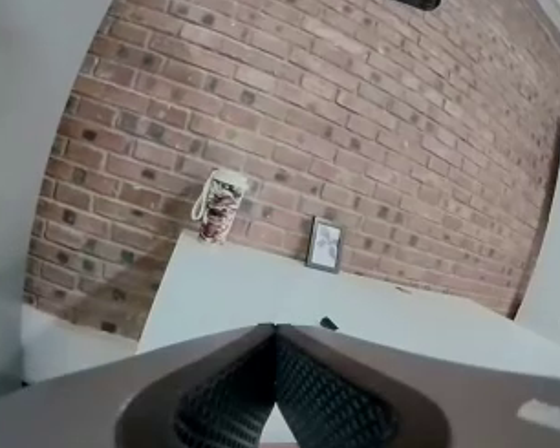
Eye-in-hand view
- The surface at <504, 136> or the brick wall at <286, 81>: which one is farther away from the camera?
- The surface at <504, 136>
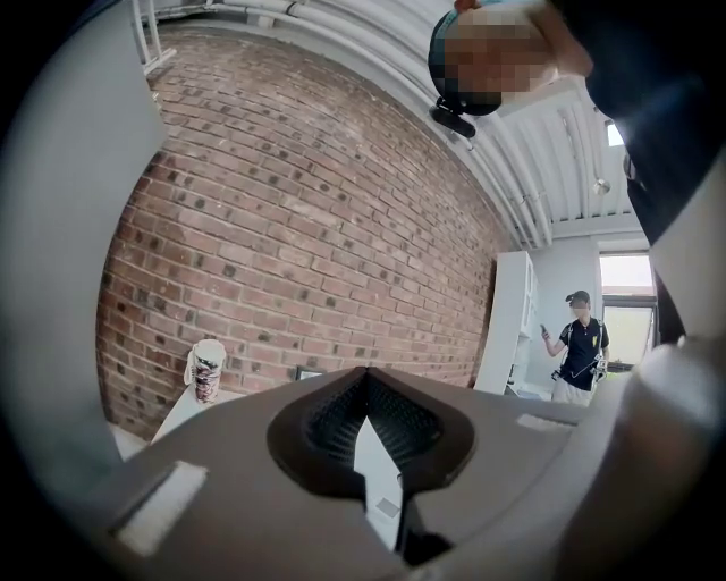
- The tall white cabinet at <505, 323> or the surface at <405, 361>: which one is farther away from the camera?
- The tall white cabinet at <505, 323>
